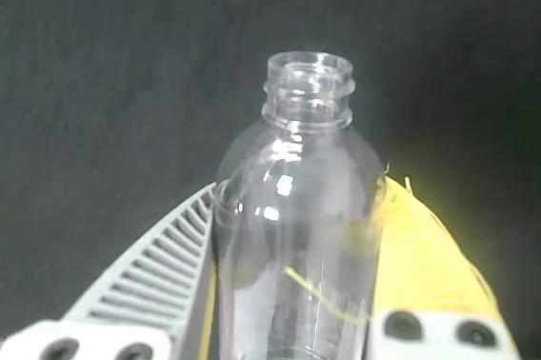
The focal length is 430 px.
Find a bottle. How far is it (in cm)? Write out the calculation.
Pixel: (299, 192)
Opposite edges: (213, 208), (379, 208)
Size in pixels = 379 - 213 = 166 px
Physical size ≈ 4.1 cm
Depth = focal length * physical size / size in pixels = 430 * 4.1 / 166 = 10.6 cm
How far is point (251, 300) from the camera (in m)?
0.104
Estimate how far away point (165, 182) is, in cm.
22.3
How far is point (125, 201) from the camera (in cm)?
22.9
